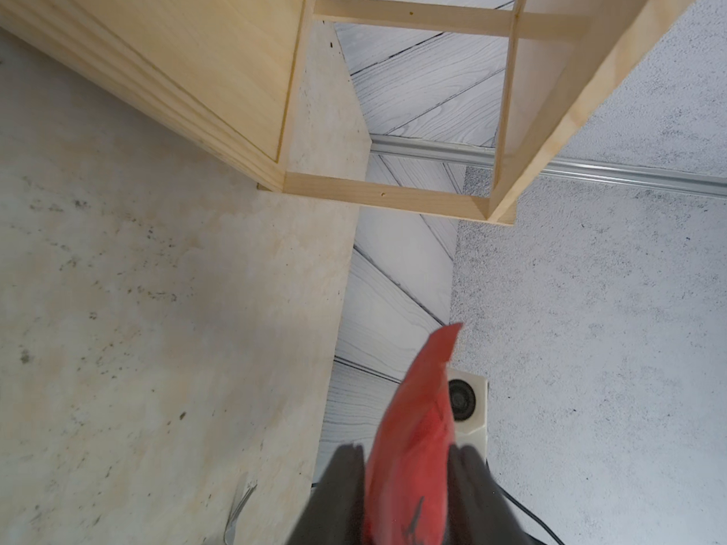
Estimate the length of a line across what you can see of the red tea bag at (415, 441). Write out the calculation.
Physical size ~ 1.6 cm
Opposite edges: (375, 438), (449, 445)
Size in pixels = sqrt((449 - 375)**2 + (445 - 438)**2) = 74 px
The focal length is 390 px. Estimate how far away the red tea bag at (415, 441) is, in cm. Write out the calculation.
Distance from the camera = focal length * physical size / size in pixels = 390 * 1.6 / 74 = 8.4 cm
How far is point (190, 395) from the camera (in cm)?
29.3
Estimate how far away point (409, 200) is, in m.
0.335
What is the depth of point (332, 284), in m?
0.678
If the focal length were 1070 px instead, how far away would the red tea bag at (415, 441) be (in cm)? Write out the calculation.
Distance from the camera = focal length * physical size / size in pixels = 1070 * 1.6 / 74 = 23.1 cm
